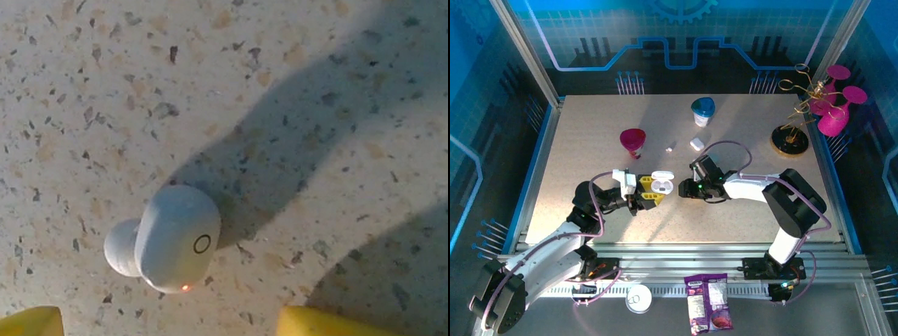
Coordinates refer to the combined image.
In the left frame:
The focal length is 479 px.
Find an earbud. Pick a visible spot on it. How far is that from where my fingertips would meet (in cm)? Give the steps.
Where the fingertips would meet: pixel (169, 331), depth ≈ 9.3 cm
Earbud: pixel (168, 237), depth ≈ 8.9 cm
Forward = object depth − fingertip depth = 8.9 − 9.3 = -0.4 cm
Right of the fingertips ≈ 0.0 cm
Down from the fingertips ≈ -1.9 cm
Total distance = √(forward² + right² + down²) = √((-0.4)² + 0.0² + (-1.9)²) = 1.9 cm
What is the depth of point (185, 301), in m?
0.104
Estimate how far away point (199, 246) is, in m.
0.091
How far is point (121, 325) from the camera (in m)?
0.114
